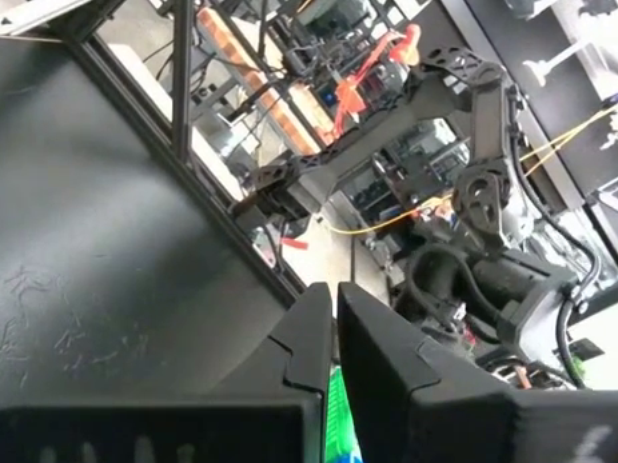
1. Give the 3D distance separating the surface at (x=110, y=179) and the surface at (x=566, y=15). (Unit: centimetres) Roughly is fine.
415
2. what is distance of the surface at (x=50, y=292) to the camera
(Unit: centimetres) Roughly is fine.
35
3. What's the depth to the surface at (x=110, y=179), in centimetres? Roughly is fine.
51
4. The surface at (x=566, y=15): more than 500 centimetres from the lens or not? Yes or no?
No.
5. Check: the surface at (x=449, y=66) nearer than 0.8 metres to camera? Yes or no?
Yes.
